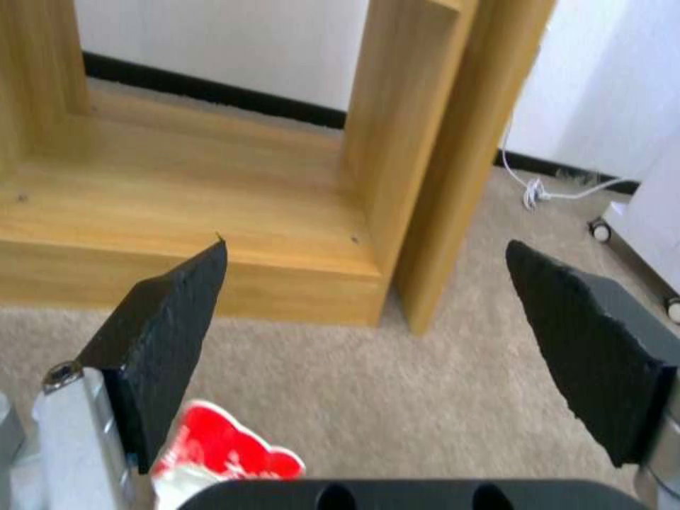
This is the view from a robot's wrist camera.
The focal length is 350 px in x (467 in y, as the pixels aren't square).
Question: Quick sanity check: point (530,96) more than 300 cm out from the camera?
Answer: no

Question: Point (580,335) — depth? (in centimetres)
Answer: approximately 9.0 cm

Question: Camera distance of point (56,62)? (in centimetres)
Answer: approximately 59.9 cm

Question: Say the depth of point (188,92). (in centimetres)
Answer: approximately 100.8 cm

Question: Say the depth of point (552,95). (in centimetres)
Answer: approximately 120.8 cm

